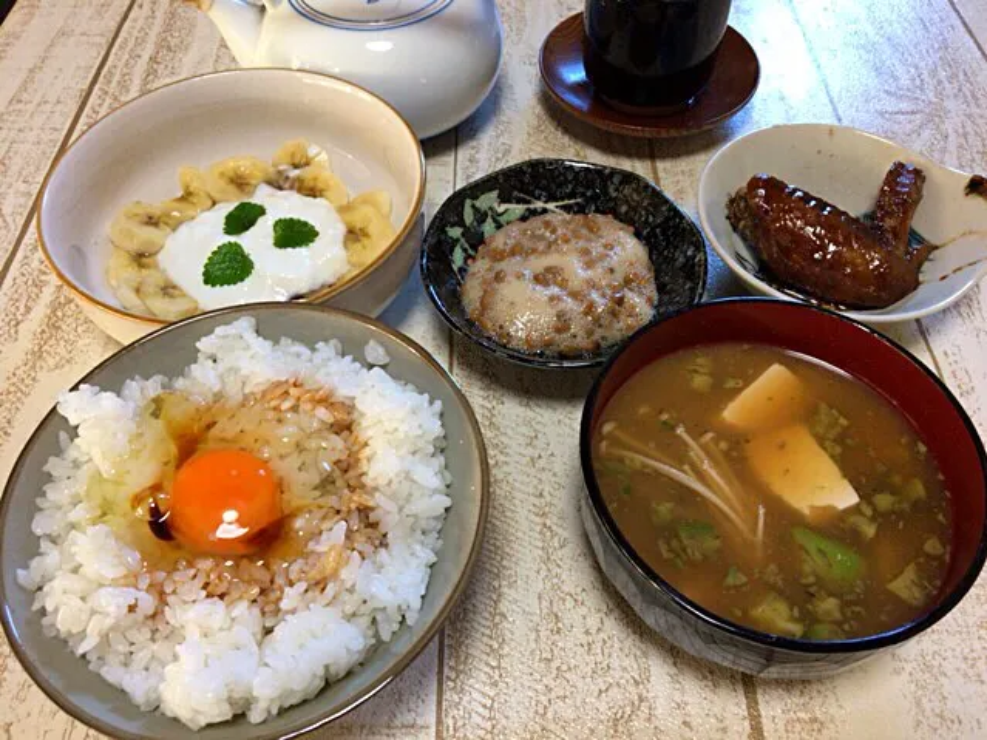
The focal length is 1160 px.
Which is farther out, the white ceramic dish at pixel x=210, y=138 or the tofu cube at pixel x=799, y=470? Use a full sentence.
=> Between the white ceramic dish at pixel x=210, y=138 and the tofu cube at pixel x=799, y=470, the one lying at greater depth is the white ceramic dish.
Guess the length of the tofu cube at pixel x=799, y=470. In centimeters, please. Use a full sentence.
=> Tip to tip, the tofu cube at pixel x=799, y=470 measures about 3.5 centimeters.
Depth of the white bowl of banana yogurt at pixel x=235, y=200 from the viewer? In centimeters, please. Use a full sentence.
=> In camera coordinates, the white bowl of banana yogurt at pixel x=235, y=200 has a depth of 44.4 centimeters.
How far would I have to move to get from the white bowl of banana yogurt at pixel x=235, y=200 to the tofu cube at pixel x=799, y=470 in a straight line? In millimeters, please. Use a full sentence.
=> The distance from the white bowl of banana yogurt at pixel x=235, y=200 to the tofu cube at pixel x=799, y=470 is 236 millimeters.
